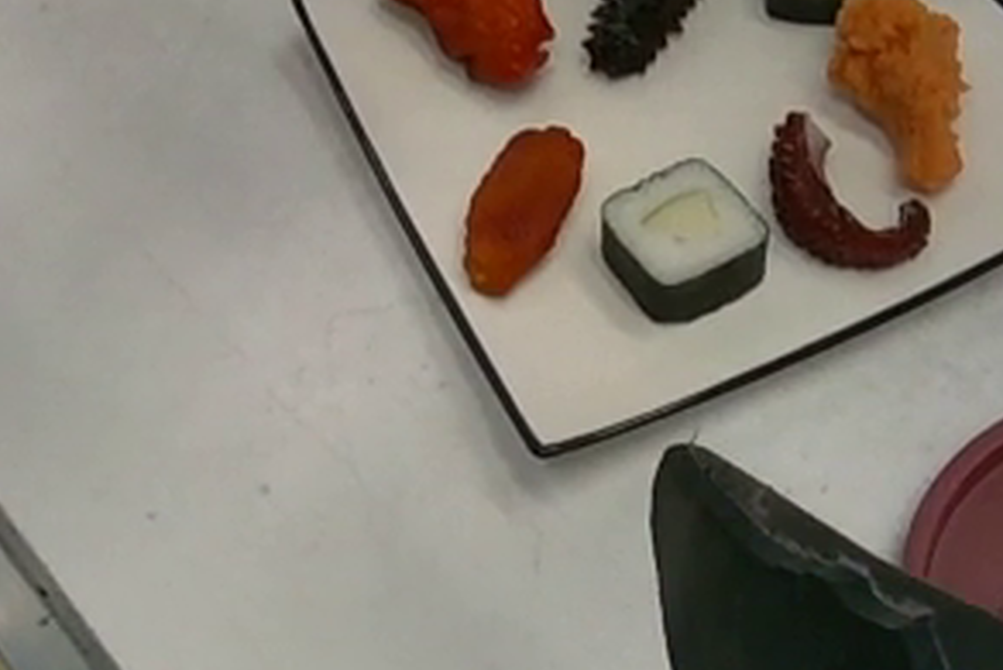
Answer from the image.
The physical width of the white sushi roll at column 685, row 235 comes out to 47mm.
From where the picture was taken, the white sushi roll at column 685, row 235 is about 410mm away.
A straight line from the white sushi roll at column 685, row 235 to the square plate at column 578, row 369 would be 52mm long.
